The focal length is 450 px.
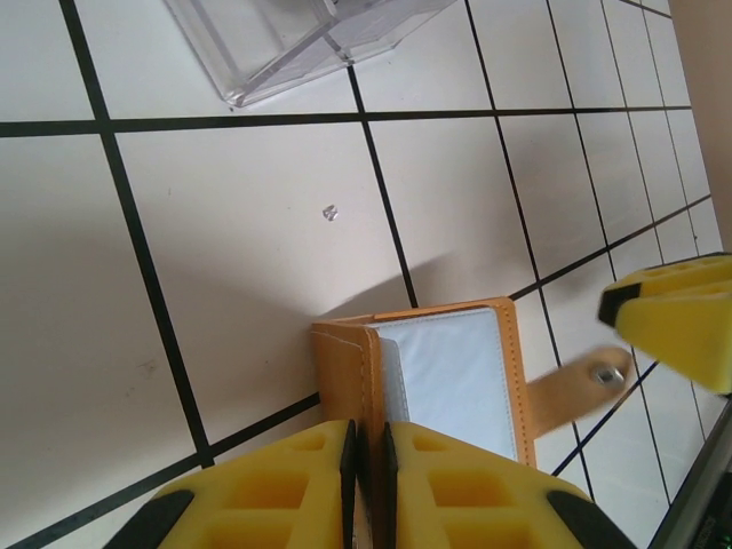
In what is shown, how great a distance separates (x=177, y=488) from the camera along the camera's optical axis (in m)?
0.06

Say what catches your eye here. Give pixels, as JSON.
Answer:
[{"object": "clear case", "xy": [309, 34]}]

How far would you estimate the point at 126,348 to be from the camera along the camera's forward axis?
0.12 meters

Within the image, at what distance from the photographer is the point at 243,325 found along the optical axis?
0.481 ft

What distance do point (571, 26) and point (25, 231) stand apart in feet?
1.20

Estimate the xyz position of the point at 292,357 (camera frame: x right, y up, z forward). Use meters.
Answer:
(-0.025, -0.028, 0.157)

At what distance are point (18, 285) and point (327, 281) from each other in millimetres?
93

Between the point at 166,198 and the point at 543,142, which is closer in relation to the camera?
the point at 166,198

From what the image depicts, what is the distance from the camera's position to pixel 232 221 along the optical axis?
0.15 m

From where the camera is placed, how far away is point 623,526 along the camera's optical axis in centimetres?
28.6

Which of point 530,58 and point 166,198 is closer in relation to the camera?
point 166,198

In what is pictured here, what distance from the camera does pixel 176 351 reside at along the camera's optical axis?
13.3cm

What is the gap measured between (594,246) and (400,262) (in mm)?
184

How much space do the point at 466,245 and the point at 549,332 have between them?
3.32 inches

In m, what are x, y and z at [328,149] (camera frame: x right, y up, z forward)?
(-0.014, 0.050, 0.177)

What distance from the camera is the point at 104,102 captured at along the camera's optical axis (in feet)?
0.42

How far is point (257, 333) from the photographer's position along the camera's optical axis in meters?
0.15
